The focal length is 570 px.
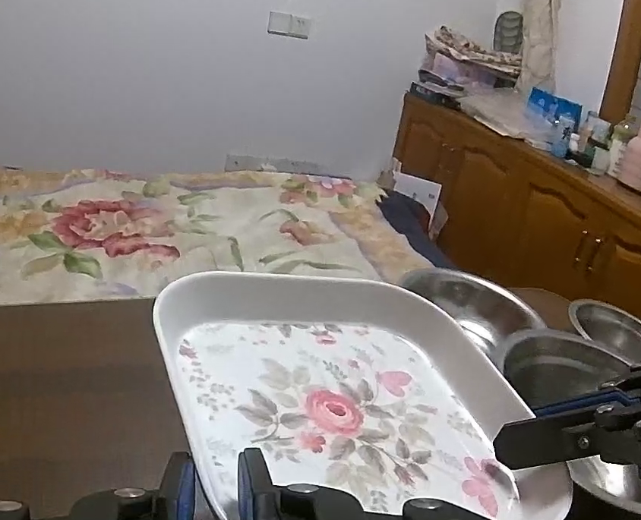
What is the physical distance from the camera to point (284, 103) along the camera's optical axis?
2202 millimetres

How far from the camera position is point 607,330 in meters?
0.50

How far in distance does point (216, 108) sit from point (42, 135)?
660mm

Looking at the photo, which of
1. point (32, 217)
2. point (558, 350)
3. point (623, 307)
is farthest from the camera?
point (623, 307)

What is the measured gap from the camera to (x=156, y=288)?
929 mm

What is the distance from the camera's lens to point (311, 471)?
0.18 metres

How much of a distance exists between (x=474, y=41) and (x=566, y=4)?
50.2 centimetres

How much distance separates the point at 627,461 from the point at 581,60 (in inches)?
87.12

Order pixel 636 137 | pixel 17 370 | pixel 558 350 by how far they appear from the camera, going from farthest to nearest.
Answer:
pixel 636 137, pixel 558 350, pixel 17 370

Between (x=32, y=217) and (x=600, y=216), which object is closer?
(x=32, y=217)

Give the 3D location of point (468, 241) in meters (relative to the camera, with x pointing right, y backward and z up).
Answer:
(0.542, -2.043, 0.076)

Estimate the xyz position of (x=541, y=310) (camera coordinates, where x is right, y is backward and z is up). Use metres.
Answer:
(0.232, -0.563, -0.045)

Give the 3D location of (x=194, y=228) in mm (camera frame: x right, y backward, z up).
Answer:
(-266, -1188, 70)

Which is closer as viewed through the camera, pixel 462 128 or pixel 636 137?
pixel 636 137

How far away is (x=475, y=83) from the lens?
84.08 inches

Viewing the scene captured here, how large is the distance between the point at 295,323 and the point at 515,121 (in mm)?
1847

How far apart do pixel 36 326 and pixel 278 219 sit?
3.239 ft

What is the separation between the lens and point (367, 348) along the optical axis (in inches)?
9.83

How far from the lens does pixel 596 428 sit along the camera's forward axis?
0.574ft

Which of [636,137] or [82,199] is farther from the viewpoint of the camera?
[636,137]

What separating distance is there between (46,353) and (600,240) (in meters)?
1.53

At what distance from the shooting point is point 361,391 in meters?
0.22

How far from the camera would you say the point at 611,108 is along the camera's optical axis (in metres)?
1.86
